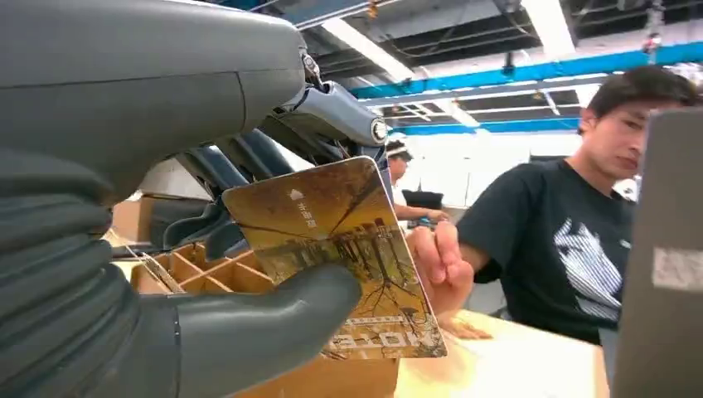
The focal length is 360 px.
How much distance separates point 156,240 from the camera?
0.737 meters

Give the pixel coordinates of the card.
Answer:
[340, 249]
